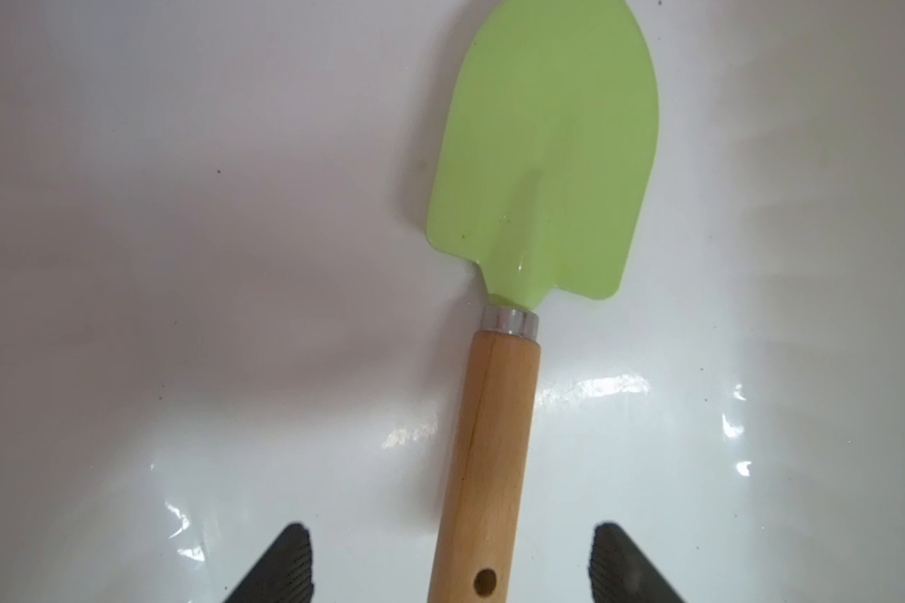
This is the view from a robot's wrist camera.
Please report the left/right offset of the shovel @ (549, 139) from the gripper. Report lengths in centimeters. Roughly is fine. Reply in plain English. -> 3 cm to the right to line up with the shovel @ (549, 139).
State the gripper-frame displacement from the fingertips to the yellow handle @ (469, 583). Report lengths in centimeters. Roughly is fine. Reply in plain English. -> About 1 cm to the right, 4 cm down and 2 cm forward.
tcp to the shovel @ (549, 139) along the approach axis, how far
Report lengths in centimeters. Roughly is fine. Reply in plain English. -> Around 9 cm forward.
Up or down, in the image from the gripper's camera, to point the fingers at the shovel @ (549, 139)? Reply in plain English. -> Nudge it up.
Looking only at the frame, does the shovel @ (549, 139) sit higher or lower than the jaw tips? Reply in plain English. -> In the frame, the shovel @ (549, 139) appears higher than the jaw tips.
